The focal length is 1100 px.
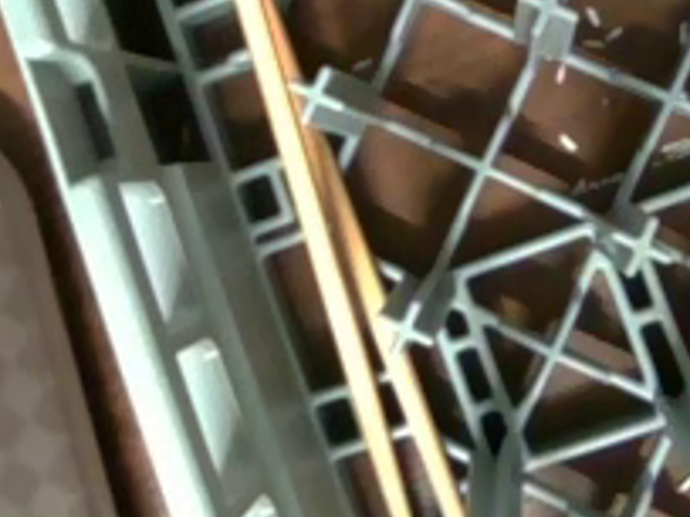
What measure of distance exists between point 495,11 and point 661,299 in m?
0.09

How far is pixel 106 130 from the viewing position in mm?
256

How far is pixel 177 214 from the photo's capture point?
27.6cm

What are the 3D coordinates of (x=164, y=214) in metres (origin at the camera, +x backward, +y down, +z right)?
(-0.268, -0.011, -0.044)

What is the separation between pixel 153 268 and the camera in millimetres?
257

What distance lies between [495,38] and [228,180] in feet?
0.29

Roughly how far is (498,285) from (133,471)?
126 millimetres

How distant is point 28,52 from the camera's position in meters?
0.24

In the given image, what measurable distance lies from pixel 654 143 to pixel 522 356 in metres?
0.07

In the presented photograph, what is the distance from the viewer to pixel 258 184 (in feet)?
1.05

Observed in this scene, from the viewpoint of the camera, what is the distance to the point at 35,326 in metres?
0.34

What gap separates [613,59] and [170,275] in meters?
0.14

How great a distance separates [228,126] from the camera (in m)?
0.32

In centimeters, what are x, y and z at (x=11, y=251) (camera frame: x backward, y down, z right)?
(-34.4, -0.3, -10.4)

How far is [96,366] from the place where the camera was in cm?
34.4

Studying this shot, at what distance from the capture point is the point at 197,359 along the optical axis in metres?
0.26

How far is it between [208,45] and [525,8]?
0.339 ft

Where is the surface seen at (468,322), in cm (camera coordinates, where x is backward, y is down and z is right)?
(-31.1, 1.7, 3.4)
